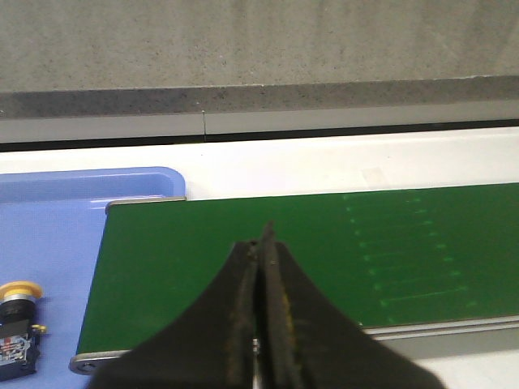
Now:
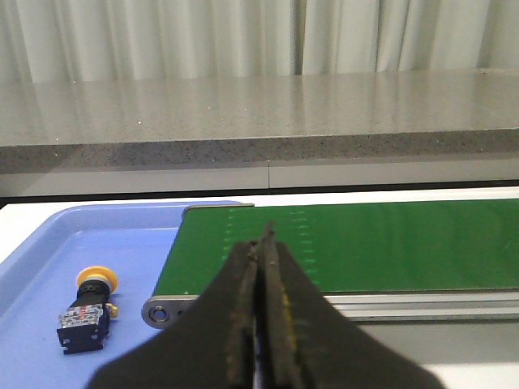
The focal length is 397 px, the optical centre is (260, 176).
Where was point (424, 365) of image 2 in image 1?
hidden
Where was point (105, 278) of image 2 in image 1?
[27, 293]
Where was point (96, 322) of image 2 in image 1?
[24, 357]
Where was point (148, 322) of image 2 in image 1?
[78, 372]
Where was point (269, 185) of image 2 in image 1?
[205, 131]
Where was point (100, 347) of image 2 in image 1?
[34, 371]
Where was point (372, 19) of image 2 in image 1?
out of view
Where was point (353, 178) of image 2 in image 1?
[294, 124]
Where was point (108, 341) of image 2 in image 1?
[42, 363]
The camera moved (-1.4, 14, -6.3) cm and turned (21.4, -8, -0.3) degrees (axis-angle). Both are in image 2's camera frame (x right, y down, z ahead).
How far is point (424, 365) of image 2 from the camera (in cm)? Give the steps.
Match in image 1: hidden, so can't triangulate
Depth ≈ 32.3 cm
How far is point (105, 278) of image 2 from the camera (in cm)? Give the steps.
Match in image 1: (27, 293)
Lens distortion: small
Corrected for the turn = (27, 293) rotated by (-21.4, 8, 0.3) degrees = (58, 465)
Parallax in y = 465 − 278 = 187 px
Pixels from centre = 465 − 176 = 289 px
Depth = (focal length × move down − pixels from centre × move ahead) ÷ parallax = (397 × 14 − 289 × (-6.3)) ÷ 187 = (5558 − (-1820.7)) ÷ 187 = 7378.7 ÷ 187 = 39.5 cm
